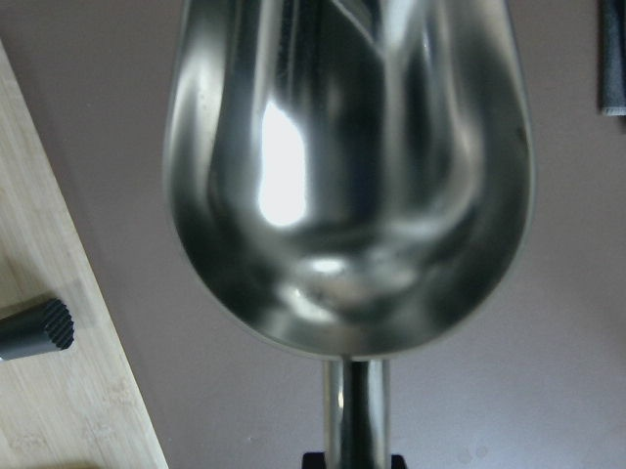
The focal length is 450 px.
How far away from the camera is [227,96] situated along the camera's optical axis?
15.8 cm

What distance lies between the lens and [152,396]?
1.073ft

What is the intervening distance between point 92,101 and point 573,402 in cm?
43.9

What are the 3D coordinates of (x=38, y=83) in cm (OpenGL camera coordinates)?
(-16.5, 9.0, -27.0)

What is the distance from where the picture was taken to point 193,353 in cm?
32.4

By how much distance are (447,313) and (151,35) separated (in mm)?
246

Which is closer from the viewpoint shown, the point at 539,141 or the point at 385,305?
the point at 385,305

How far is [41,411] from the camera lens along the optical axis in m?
0.30

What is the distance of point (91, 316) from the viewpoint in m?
0.29

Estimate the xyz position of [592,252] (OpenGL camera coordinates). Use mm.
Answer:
(220, -15, -357)

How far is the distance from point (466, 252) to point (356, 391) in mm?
51

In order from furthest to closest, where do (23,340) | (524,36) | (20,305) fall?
(524,36)
(20,305)
(23,340)

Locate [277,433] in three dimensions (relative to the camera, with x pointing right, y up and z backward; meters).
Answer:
(-0.029, -0.155, -0.350)

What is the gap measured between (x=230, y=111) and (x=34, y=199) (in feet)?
0.60

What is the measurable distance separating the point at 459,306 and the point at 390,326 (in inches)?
0.83

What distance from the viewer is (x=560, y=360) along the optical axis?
1.231ft

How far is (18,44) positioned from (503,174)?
0.28 meters

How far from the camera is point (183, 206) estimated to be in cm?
13.5

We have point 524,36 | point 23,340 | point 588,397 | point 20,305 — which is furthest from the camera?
point 588,397

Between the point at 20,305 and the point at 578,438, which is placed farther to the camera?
the point at 578,438

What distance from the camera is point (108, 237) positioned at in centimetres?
29.7

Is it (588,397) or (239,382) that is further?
(588,397)

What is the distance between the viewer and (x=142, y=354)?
319 millimetres
